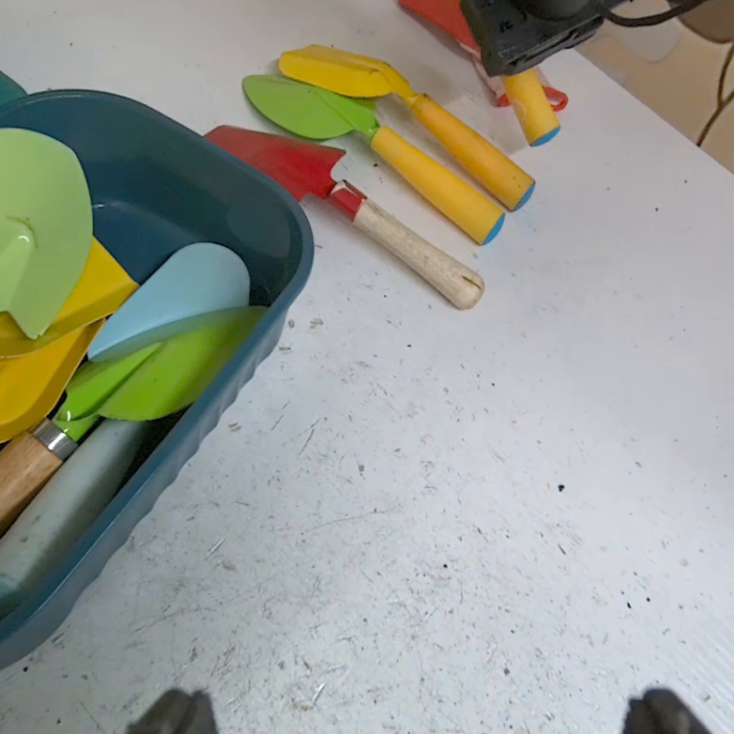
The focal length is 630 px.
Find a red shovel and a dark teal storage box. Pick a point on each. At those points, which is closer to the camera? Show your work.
Red shovel: pixel (295, 161), depth: about 39.4 cm
Dark teal storage box: pixel (151, 185), depth: about 34.8 cm
Comparison: 34.8 < 39.4
Answer: dark teal storage box
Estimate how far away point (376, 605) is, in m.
0.29
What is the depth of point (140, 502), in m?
0.23
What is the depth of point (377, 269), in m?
0.40
